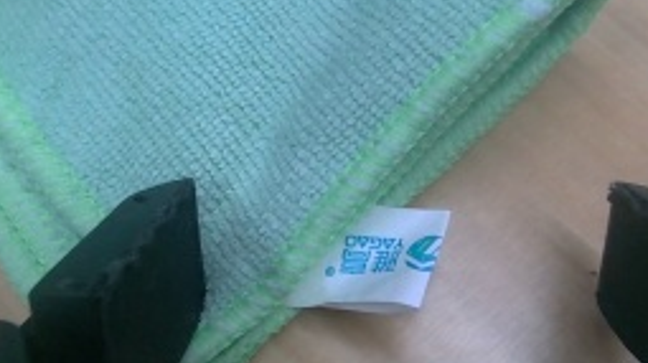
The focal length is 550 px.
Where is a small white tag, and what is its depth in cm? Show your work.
Position in the image: (372, 272)
Endpoints: (364, 311), (372, 208)
Size in the image = √((372 − 364)² + (311 − 208)²) = 103 px
True size ≈ 1.7 cm
Distance = focal length × true size ÷ size in the image = 550 × 1.7 ÷ 103 = 9.1 cm
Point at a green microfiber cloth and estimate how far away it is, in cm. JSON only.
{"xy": [270, 36], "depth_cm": 9.7}
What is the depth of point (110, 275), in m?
0.063
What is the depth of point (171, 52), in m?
0.100
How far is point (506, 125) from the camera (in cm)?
12.1
